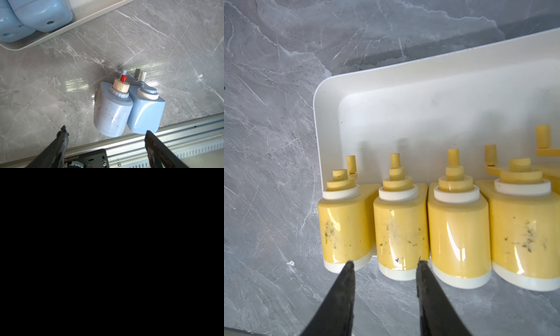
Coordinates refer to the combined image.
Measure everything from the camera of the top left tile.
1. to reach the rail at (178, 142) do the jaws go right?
yes
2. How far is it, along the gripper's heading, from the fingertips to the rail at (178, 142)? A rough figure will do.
5in in the pointing direction.
